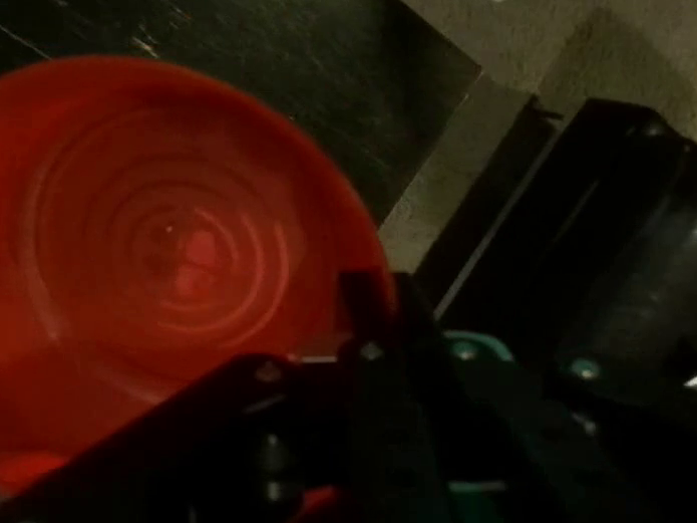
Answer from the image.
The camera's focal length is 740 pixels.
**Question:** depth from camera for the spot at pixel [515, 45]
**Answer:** Close to 1.369m.

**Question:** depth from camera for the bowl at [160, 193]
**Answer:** Close to 0.195m.

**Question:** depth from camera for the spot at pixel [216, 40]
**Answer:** Close to 0.768m.

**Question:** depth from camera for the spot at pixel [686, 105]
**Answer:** Close to 1.542m.

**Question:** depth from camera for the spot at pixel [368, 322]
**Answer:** Close to 0.145m.

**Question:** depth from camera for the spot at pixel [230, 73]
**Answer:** Close to 0.784m.

